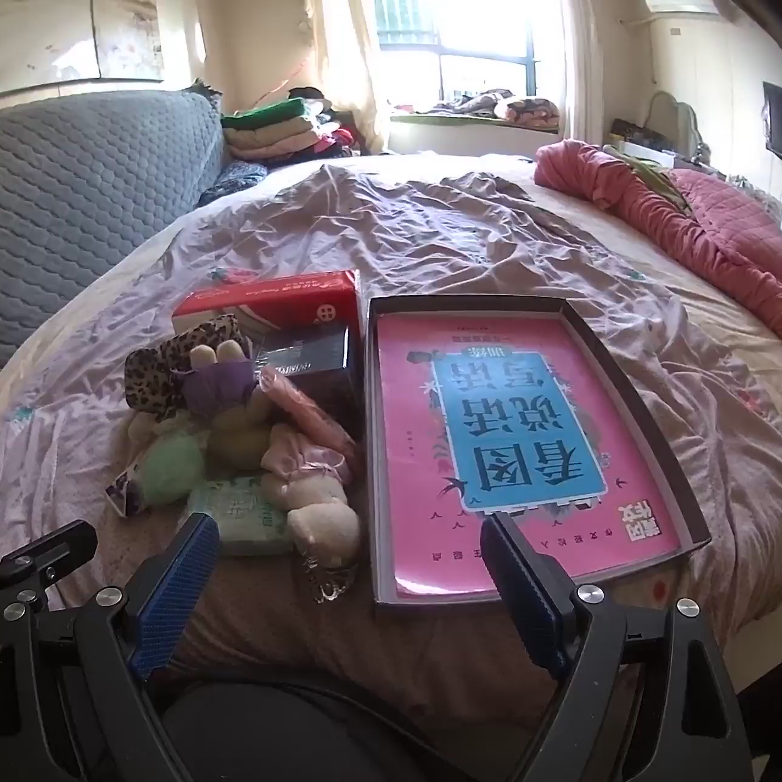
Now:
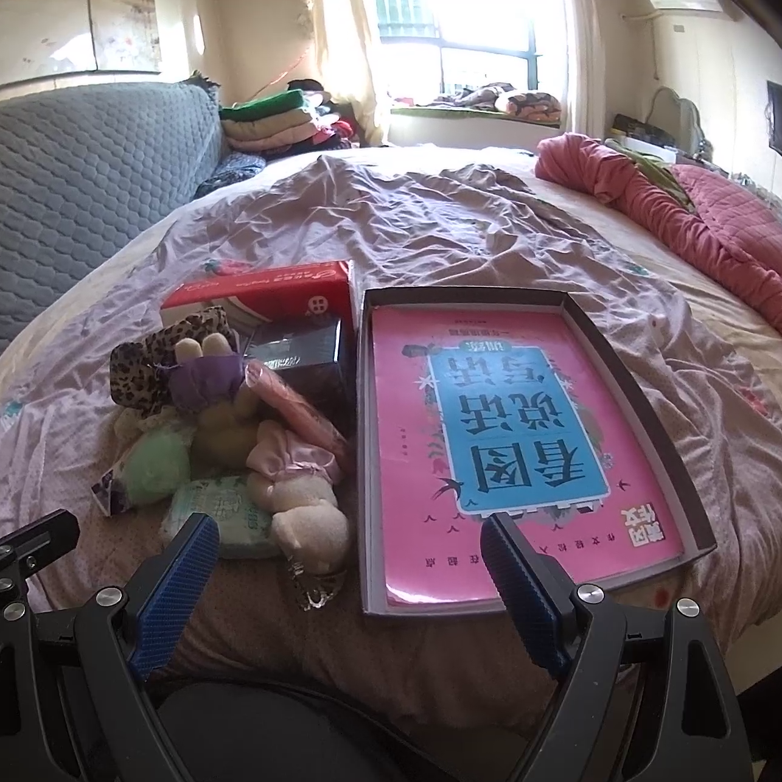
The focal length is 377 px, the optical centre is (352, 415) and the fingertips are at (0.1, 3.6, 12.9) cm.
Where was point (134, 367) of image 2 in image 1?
[149, 372]
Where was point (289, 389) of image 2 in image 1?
[301, 393]
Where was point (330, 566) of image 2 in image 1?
[343, 560]
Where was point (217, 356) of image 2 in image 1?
[231, 362]
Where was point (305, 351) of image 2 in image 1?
[315, 357]
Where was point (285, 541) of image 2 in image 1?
[300, 537]
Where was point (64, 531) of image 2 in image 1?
[82, 542]
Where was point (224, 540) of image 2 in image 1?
[238, 537]
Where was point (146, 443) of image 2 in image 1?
[161, 446]
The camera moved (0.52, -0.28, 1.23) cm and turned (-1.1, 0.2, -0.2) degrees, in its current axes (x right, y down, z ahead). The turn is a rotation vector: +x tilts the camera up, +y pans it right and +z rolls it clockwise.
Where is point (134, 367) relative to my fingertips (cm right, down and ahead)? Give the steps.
Same point in image 1: (149, 372)
Lens distortion: too large to triangulate
Depth ≈ 24.8 cm
Right of the camera ≈ -16.4 cm
Down from the camera ≈ -3.6 cm
Offset = (right, down, depth) - fingertips = (-16.4, -3.6, 24.8) - (0.1, 3.6, 12.9) = (-16.5, -7.2, 11.9) cm
Between the fingers? no
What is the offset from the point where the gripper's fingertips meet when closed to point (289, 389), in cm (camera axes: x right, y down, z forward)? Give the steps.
Same point in image 1: (301, 393)
Lens distortion: small
Corrected for the turn = (301, 393) rotated by (1.1, -0.2, 0.2) degrees = (300, 386)
Disparity in x = 300 - 289 = 11 px
Pixels from centre = 300 - 352 = -52 px
Depth = (focal length × move right - pixels from centre × move ahead) / disparity = (377 × 0.52 - (-52) × 1.23) / 11 = (196.04 - (-63.96)) / 11 = 260 / 11 = 23.6 cm
Right of the camera = (x - centre x) × depth / focal length = (289 - 352) × 23.6 / 377 = -3.9 cm
Down from the camera = (y - centre y) × depth / focal length = (389 - 415) × 23.6 / 377 = -1.6 cm
Offset = (right, down, depth) - fingertips = (-3.9, -1.6, 23.6) - (0.1, 3.6, 12.9) = (-4.0, -5.2, 10.7) cm
Between the fingers? no
